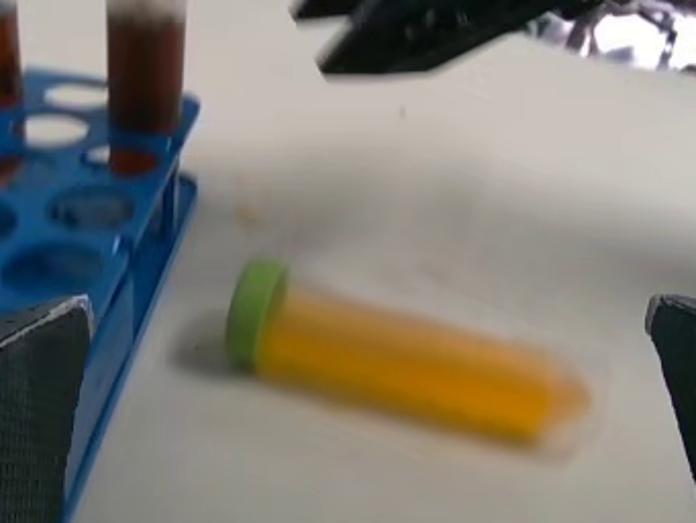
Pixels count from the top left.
The distance from the camera to point <694, 425> is 9.2 centimetres.
The camera's distance to point <358, 358> comes out to 25.2 centimetres.
Point <154, 344> is more remote from the camera than point <374, 499> by 4.0 centimetres.
